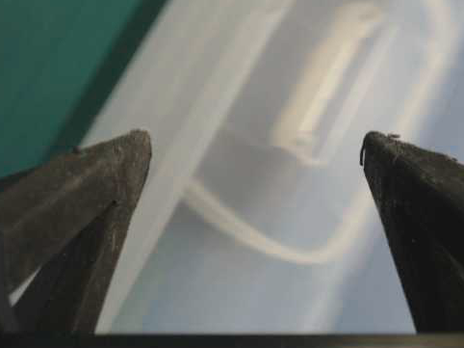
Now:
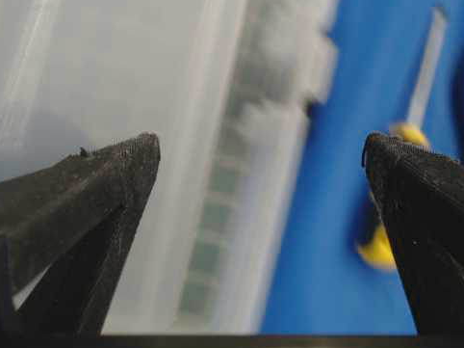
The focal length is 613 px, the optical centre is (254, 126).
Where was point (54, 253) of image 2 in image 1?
on the gripper
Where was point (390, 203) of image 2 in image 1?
on the gripper
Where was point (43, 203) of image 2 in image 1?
on the gripper
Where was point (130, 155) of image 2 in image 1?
on the gripper
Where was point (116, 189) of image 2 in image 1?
on the gripper
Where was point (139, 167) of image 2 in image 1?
on the gripper
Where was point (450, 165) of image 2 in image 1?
on the gripper
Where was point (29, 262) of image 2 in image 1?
on the gripper
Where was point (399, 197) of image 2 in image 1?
on the gripper
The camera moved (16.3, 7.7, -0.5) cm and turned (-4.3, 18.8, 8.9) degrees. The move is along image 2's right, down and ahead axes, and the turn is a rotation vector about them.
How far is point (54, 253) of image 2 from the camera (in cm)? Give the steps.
Same point in image 1: it moves with the camera, so can't triangulate
Depth by eye ≈ 10.3 cm
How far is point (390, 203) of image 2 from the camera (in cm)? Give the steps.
Same point in image 1: it moves with the camera, so can't triangulate
Depth by eye ≈ 14.4 cm
